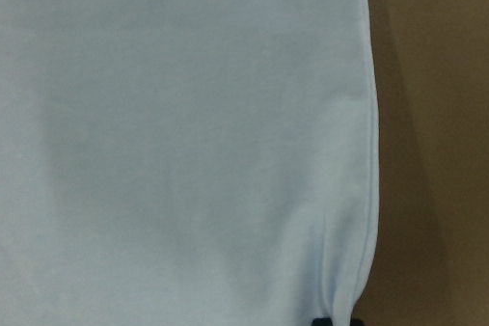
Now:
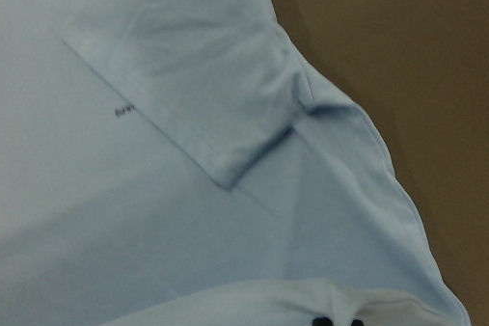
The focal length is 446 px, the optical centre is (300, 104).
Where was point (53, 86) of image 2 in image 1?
out of view
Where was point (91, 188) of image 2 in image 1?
out of view
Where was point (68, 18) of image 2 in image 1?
out of view
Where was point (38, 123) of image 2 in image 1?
out of view
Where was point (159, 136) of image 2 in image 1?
out of view
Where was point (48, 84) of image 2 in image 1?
out of view
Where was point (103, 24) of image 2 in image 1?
out of view
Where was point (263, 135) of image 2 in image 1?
out of view
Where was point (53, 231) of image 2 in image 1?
out of view
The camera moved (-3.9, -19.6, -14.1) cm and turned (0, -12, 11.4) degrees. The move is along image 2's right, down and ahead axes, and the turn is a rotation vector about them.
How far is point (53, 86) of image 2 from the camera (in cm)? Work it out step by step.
In image 1: out of view, so can't triangulate
Depth by eye ≈ 35.0 cm
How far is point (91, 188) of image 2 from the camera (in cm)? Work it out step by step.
In image 1: out of view, so can't triangulate
Depth by eye ≈ 34.7 cm
